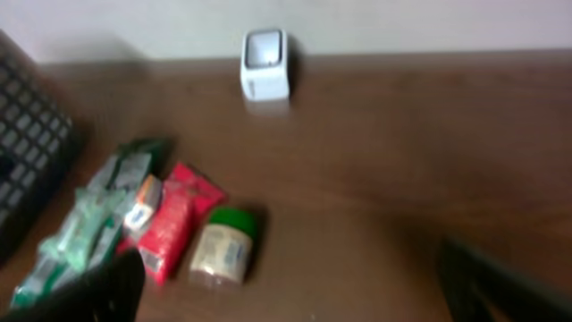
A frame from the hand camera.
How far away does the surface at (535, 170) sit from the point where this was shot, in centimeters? 38.5 cm
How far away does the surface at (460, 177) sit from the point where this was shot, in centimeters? 40.1 cm
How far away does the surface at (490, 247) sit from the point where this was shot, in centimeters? 34.4 cm
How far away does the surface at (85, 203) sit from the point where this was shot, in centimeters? 44.4 cm
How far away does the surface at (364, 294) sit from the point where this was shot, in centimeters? 34.3 cm
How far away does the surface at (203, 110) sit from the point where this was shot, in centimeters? 59.0 cm
